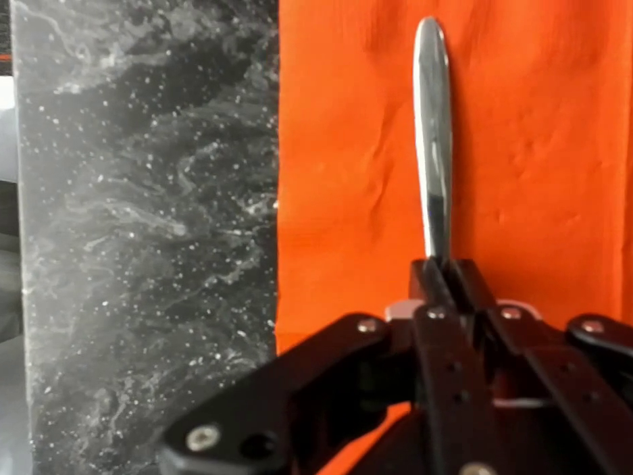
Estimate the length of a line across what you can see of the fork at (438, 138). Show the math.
Physical size ≈ 1.3 cm
Endpoints: (415, 139), (453, 138)
Apparent size = sqrt((453 - 415)^2 + (139 - 138)^2) = 38 px
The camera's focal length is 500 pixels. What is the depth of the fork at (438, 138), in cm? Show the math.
Distance from the camera = focal length * physical size / apparent size = 500 * 1.3 / 38 = 17.1 cm
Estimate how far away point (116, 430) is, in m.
0.191
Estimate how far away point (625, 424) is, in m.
0.080
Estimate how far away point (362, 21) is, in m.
0.172
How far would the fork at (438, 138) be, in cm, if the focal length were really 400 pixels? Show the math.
Distance from the camera = focal length * physical size / apparent size = 400 * 1.3 / 38 = 13.7 cm
